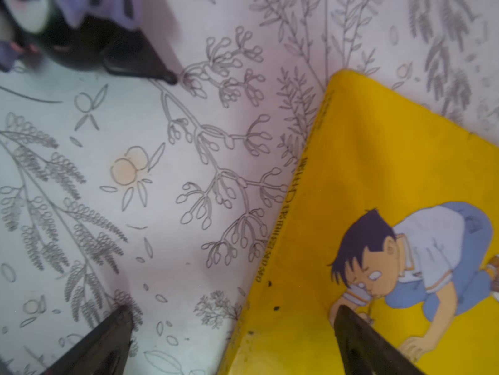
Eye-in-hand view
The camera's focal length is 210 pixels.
For someone behind the camera facing the same way, is the cartoon boy located at x=416, y=262 on their left-hand side?
no
When adding a border on one side to centre the cartoon boy located at x=416, y=262, which side gets the border, left or right?
right
